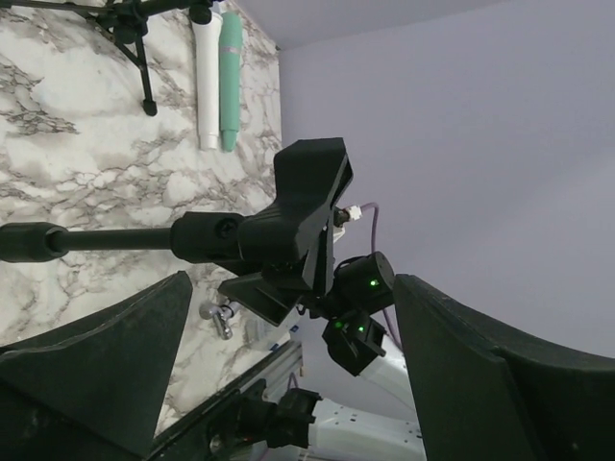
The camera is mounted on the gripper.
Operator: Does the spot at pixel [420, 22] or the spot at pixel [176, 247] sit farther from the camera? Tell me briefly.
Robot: Farther: the spot at pixel [420, 22]
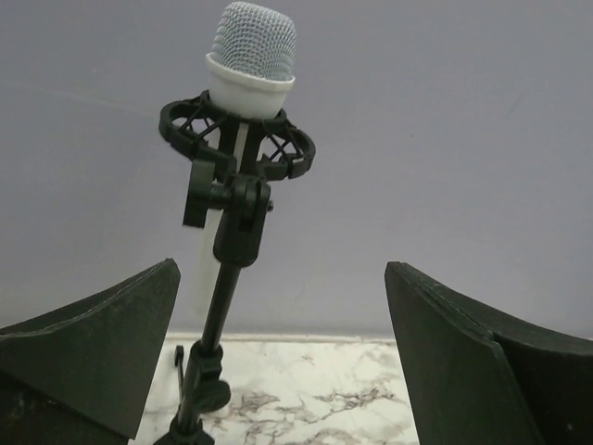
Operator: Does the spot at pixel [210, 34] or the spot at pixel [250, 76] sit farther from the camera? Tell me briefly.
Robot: Farther: the spot at pixel [210, 34]
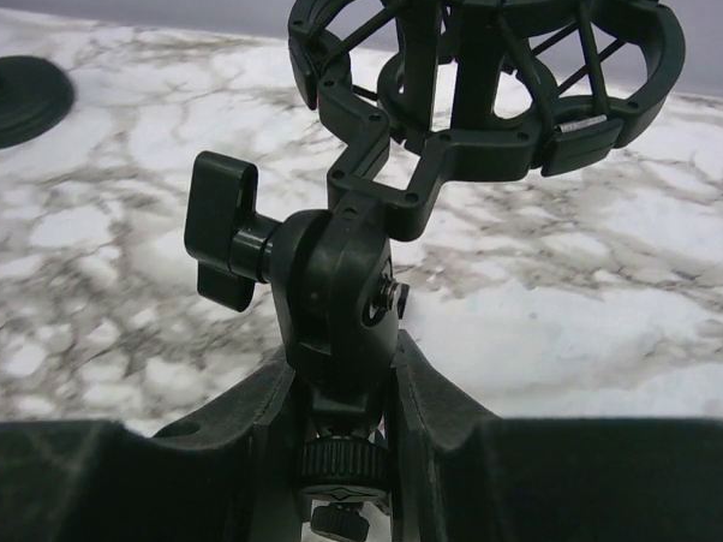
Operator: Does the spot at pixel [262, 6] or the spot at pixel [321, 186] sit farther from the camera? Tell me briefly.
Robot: Farther: the spot at pixel [262, 6]
